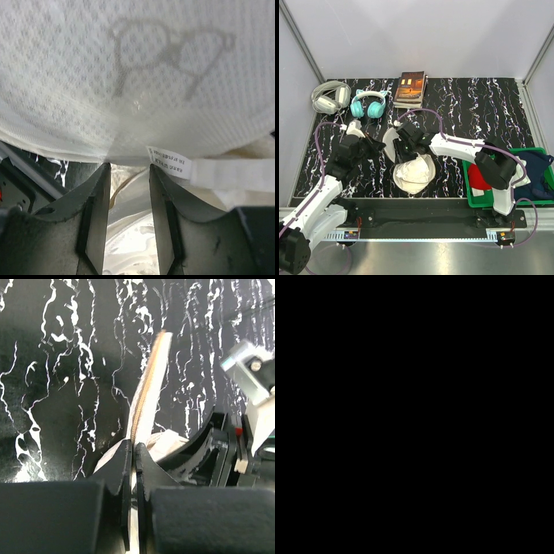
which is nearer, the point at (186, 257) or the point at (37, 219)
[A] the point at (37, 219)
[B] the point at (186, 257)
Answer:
A
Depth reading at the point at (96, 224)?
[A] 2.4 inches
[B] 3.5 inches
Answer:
B
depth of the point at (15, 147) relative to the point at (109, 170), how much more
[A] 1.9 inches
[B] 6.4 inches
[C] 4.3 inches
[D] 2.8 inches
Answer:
B
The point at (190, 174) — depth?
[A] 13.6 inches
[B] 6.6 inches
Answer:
B
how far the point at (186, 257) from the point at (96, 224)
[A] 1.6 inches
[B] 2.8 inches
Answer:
A
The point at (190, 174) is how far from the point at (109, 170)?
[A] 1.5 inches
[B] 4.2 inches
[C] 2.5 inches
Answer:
C
